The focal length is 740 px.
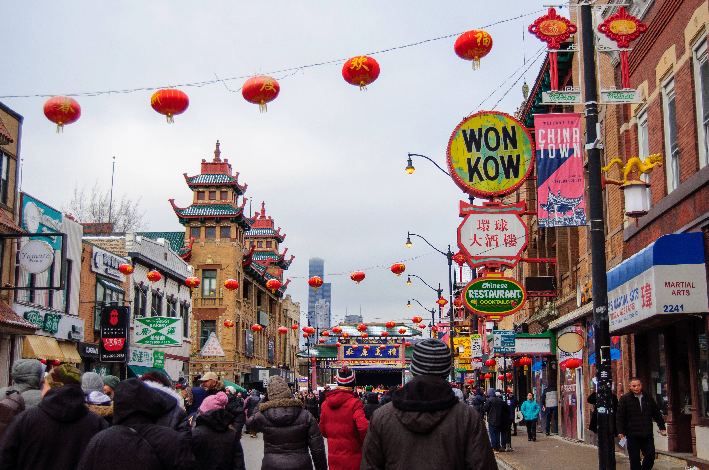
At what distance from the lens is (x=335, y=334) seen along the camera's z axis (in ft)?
227

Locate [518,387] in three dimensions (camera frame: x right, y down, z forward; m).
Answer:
(8.30, 7.68, 37.56)

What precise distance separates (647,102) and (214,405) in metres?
12.2

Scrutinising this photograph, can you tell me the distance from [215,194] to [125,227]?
7394 mm

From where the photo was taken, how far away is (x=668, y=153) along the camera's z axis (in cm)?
1452

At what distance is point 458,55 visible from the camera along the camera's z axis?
13922mm

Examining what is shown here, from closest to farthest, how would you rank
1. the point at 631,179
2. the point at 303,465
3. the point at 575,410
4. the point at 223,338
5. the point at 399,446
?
the point at 399,446 < the point at 303,465 < the point at 631,179 < the point at 575,410 < the point at 223,338

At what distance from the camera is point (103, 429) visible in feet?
16.9

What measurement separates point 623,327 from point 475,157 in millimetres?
6916

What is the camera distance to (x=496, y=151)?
64.8 feet

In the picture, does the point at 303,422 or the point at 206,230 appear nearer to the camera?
the point at 303,422

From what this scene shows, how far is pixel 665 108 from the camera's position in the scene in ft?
48.4

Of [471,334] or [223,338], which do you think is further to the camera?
[223,338]

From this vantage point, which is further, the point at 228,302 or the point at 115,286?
the point at 228,302

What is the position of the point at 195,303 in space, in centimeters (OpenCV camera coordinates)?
(-1208, 518, 5662)

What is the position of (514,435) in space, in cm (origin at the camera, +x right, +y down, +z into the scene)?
(589, 743, 2747)

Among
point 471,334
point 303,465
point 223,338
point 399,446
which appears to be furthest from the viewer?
point 223,338

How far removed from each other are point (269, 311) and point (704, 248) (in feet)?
217

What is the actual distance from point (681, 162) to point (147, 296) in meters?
30.5

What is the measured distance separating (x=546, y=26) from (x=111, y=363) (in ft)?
87.3

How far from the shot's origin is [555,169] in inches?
665

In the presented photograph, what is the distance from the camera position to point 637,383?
1210cm

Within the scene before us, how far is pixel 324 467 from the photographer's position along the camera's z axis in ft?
26.0
